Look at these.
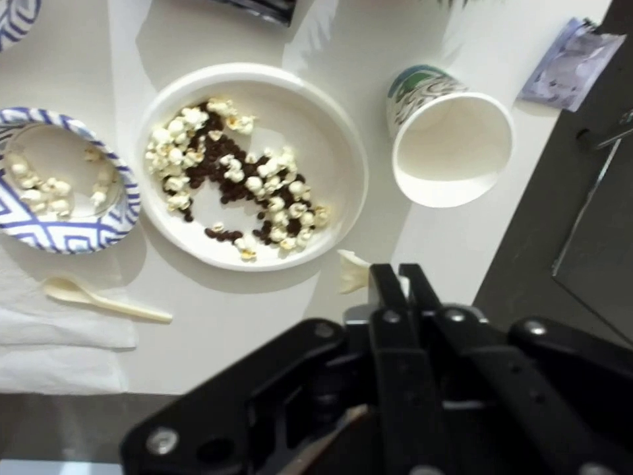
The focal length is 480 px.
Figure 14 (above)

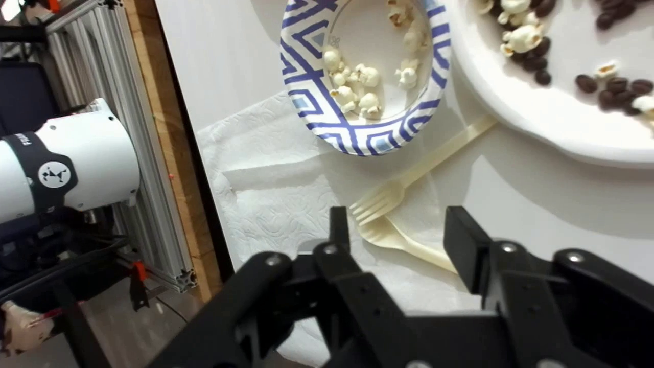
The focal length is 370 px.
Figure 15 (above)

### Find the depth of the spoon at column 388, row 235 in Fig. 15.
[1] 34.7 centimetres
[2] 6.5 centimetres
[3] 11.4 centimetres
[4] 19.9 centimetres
1

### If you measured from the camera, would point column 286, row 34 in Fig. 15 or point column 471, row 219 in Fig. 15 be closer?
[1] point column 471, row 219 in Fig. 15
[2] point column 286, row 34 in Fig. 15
1

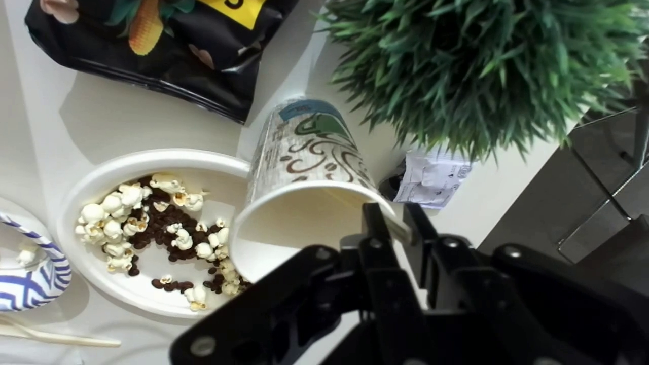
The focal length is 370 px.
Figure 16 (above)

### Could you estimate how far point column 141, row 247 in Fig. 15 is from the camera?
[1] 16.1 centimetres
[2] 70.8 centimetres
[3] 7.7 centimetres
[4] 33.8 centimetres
2

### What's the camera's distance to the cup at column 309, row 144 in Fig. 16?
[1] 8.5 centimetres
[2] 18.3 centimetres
2

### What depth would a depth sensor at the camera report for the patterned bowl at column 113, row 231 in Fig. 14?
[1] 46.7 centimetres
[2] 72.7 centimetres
1

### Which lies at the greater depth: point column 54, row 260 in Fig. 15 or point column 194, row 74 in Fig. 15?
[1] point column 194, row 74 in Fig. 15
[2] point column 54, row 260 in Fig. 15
2

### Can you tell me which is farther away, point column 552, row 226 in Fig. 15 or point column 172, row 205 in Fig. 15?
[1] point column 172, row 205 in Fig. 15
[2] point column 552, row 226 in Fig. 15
1

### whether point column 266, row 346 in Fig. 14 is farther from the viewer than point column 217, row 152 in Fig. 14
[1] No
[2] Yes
1

